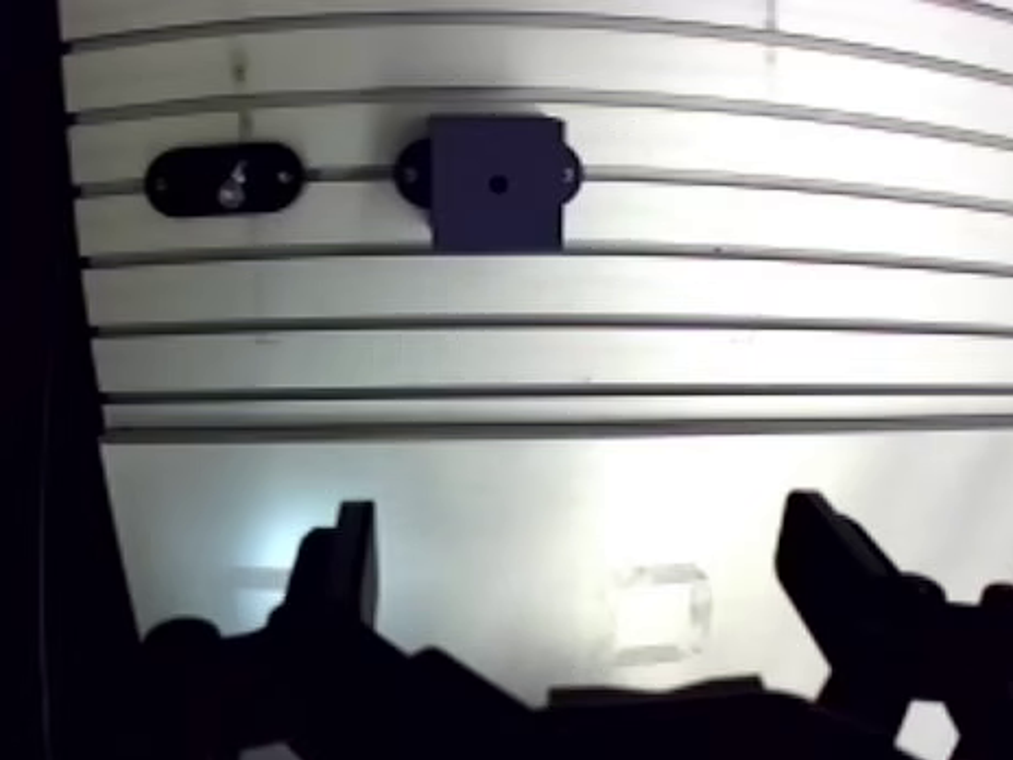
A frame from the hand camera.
* **the dark block near (x=531, y=147) breadth:** 0.074 m
* **lens-to-dark oval holder near (x=180, y=184) distance:** 0.500 m
* **camera range to the dark block near (x=531, y=147):** 0.445 m
